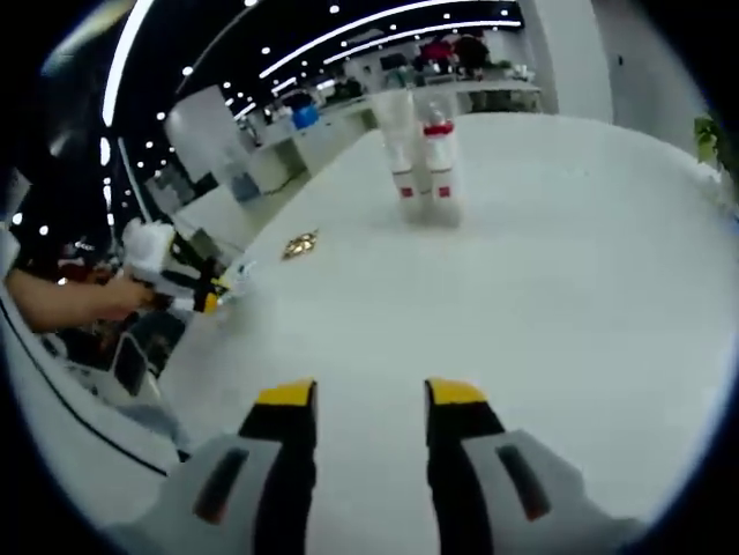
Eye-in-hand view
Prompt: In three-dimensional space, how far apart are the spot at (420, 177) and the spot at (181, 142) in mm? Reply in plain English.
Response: About 4859 millimeters apart.

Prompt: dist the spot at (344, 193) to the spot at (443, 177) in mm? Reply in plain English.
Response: Looks like 289 millimeters.

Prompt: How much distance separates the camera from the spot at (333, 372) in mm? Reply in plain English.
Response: It's 223 millimeters away.

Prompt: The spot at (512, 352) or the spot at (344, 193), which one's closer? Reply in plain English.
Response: The spot at (512, 352) sits closer.

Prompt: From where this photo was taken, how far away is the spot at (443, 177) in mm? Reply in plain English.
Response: Looks like 268 millimeters.

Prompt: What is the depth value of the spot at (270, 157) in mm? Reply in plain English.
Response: I'd say 3171 millimeters.

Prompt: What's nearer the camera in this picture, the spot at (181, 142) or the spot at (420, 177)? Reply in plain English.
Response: The spot at (420, 177), I think.

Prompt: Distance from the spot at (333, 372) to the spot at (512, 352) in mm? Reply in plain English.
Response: About 168 millimeters.

